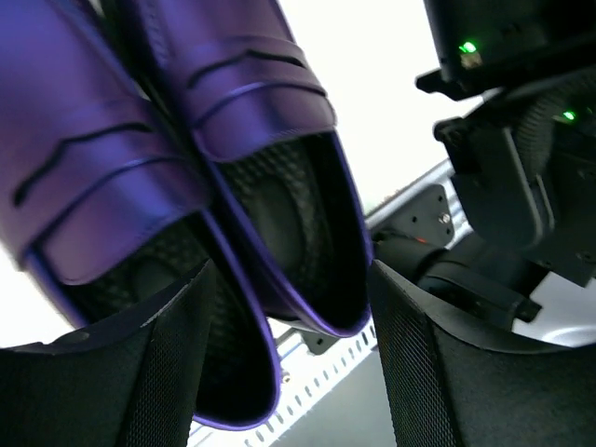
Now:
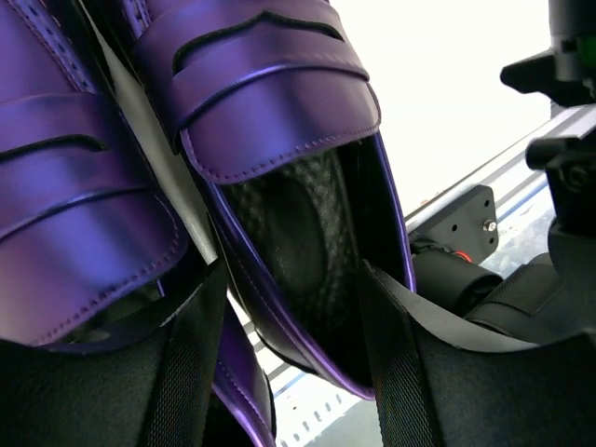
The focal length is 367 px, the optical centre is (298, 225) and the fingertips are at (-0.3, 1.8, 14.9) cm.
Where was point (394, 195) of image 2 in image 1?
[351, 183]
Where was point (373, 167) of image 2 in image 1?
[334, 161]
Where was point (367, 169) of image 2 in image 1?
[331, 166]
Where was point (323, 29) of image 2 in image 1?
[290, 60]
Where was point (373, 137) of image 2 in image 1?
[331, 135]
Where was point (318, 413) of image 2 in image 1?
[308, 387]
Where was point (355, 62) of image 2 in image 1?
[313, 82]
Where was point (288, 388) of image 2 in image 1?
[283, 360]
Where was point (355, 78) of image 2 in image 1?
[314, 93]
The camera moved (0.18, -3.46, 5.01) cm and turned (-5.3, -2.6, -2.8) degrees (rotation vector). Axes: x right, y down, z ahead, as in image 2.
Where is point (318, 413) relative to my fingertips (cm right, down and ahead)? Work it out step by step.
Match in image 1: (308, 387)
Lens distortion: small
Corrected for the turn = (308, 387) rotated by (5.3, 2.6, 2.8) degrees = (317, 349)
Disparity in y = 349 - 413 = -64 px
Pixels from centre = 349 - 225 = 124 px
Depth = (focal length * move down - pixels from centre * move ahead) / disparity = (367 * (-3.46) - 124 * 5.01) / (-64) = (-1269.82 - 621.24) / (-64) = -1891.06 / (-64) = 29.5 cm
Right of the camera = (x - centre x) * depth / focal length = (318 - 298) * 29.5 / 367 = 1.6 cm
Down from the camera = (y - centre y) * depth / focal length = (413 - 225) * 29.5 / 367 = 15.1 cm
Offset = (right, down, depth) - fingertips = (1.6, 15.1, 29.5) - (-0.3, 1.8, 14.9) = (1.9, 13.3, 14.6) cm
Between the fingers? no
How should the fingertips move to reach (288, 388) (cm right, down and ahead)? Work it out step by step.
Match in image 1: (283, 360)
Lens distortion: small
Corrected for the turn = (283, 360) rotated by (5.3, 2.6, 2.8) degrees = (294, 322)
Disparity in y = 322 - 388 = -66 px
Pixels from centre = 322 - 225 = 97 px
Depth = (focal length * move down - pixels from centre * move ahead) / disparity = (367 * (-3.46) - 97 * 5.01) / (-66) = (-1269.82 - 485.97) / (-66) = -1755.79 / (-66) = 26.6 cm
Right of the camera ~ -0.8 cm
Down from the camera ~ 12.0 cm
Offset = (right, down, depth) - fingertips = (-0.8, 12.0, 26.6) - (-0.3, 1.8, 14.9) = (-0.5, 10.2, 11.7) cm
Between the fingers? no
